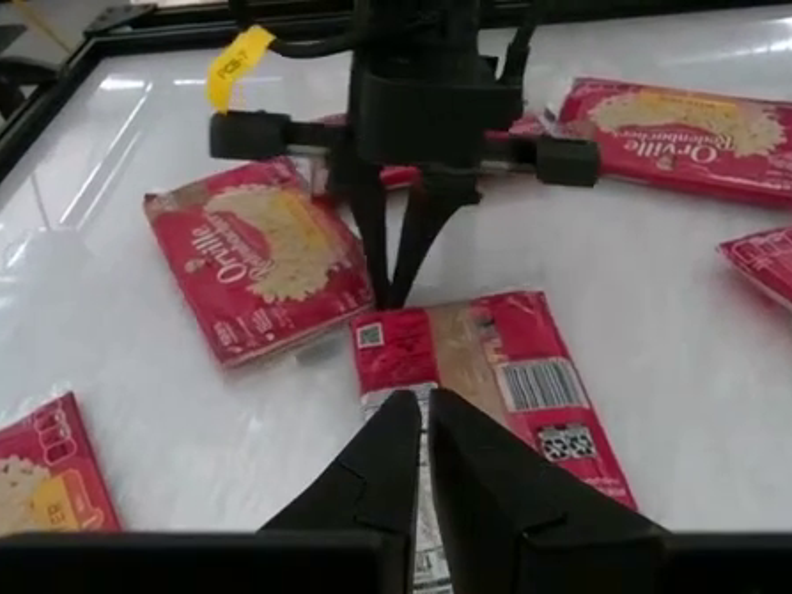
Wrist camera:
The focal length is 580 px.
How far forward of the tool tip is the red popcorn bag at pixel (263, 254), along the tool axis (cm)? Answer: 23.7 cm
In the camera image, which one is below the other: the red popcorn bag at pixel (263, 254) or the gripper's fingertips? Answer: the gripper's fingertips
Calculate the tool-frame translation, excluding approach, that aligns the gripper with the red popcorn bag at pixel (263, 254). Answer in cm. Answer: 7.5 cm left, then 2.1 cm down
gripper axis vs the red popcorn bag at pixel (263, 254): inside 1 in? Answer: no
